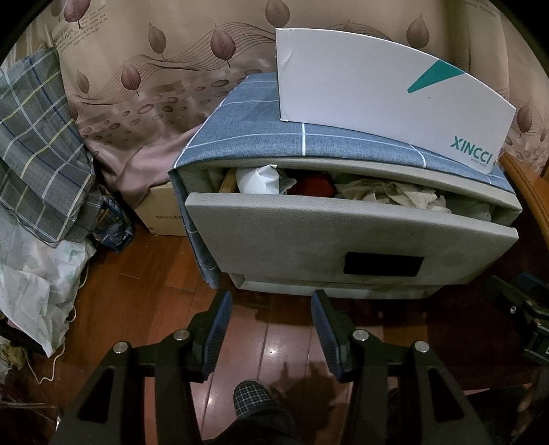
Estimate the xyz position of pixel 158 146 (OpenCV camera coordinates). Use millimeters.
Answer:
(-367, -250, 582)

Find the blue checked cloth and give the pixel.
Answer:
(239,136)

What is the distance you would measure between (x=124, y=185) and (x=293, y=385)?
2.494 feet

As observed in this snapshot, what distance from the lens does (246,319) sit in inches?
20.55

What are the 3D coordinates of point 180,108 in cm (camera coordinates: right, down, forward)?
(-27.8, -34.9, 53.1)

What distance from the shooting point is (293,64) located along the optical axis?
0.203 m

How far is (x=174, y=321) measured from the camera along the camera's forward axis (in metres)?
0.517

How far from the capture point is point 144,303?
1.809 ft

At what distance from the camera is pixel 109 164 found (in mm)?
592

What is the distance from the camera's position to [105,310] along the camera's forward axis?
1.735ft

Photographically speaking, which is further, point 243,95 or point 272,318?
point 272,318

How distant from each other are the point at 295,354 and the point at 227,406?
228mm

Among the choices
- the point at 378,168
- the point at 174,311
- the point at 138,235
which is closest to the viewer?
the point at 378,168

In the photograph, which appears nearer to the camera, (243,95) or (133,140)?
(243,95)

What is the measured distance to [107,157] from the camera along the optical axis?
0.573 meters

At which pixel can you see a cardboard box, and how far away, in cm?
(163, 212), 65.1 cm

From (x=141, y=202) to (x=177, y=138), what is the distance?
0.243m

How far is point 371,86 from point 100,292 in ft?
3.140

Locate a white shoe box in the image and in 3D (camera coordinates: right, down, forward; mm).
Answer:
(378, 91), at (131, -168, 209)

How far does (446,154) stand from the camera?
221 millimetres
